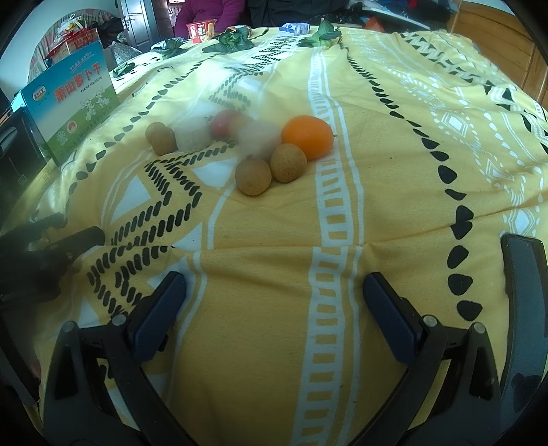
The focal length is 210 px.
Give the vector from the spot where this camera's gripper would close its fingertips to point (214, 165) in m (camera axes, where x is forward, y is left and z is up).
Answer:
(0.018, 0.042, 0.075)

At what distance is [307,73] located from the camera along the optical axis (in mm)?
253

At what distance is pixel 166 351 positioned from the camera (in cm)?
7.3

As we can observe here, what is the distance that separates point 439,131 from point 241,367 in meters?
0.249

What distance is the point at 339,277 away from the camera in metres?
0.090

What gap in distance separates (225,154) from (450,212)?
16.2 centimetres

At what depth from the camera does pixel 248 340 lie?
0.254 ft

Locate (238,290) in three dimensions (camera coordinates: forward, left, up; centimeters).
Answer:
(9.0, 1.4, -3.2)

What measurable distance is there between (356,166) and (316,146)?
0.030 meters

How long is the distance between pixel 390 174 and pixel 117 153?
0.798 ft

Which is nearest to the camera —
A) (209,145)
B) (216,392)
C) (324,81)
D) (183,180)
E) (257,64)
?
(216,392)

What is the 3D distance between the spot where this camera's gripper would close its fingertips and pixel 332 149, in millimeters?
97

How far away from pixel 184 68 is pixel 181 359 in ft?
1.499

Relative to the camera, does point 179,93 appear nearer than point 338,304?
No

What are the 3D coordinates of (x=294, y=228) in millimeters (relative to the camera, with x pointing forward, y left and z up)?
(104, -12, -5)

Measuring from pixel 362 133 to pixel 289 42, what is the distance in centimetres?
56.8

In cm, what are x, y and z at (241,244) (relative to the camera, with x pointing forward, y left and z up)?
(10.1, 1.4, -1.3)

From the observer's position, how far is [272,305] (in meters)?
0.086

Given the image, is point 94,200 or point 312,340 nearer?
point 312,340

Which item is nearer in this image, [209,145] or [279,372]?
[279,372]

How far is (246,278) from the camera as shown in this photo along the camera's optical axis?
92mm

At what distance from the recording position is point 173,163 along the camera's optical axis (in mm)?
149

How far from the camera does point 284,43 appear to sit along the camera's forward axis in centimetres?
45.4

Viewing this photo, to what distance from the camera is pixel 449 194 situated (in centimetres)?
9.7

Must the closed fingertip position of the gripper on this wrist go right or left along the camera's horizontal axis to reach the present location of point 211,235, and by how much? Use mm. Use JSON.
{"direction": "left", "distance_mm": 31}

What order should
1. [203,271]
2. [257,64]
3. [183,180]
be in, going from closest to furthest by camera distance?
[203,271] → [183,180] → [257,64]

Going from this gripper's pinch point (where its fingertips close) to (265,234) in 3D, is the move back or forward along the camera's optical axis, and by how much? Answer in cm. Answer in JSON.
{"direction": "back", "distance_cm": 2.6}
